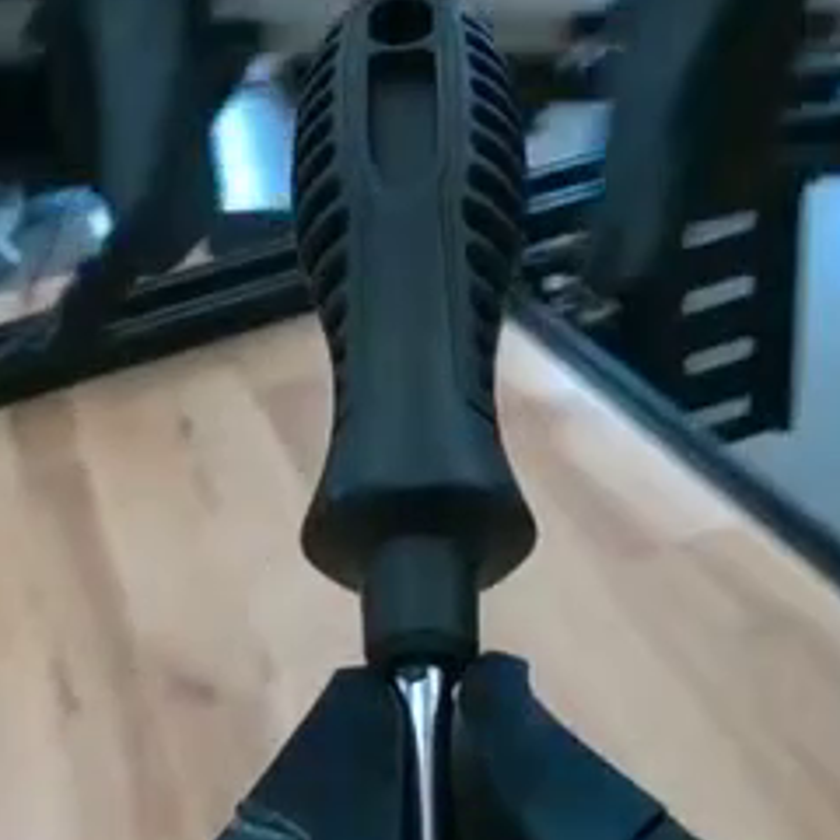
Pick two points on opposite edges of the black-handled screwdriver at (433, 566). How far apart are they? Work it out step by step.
Actual size ≈ 1.9 cm
Endpoints: (320, 569), (516, 565)
Size in the image = √((516 − 320)² + (569 − 565)²) = 196 px
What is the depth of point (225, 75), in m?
0.21
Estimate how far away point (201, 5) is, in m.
0.20
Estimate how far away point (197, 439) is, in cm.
59.3
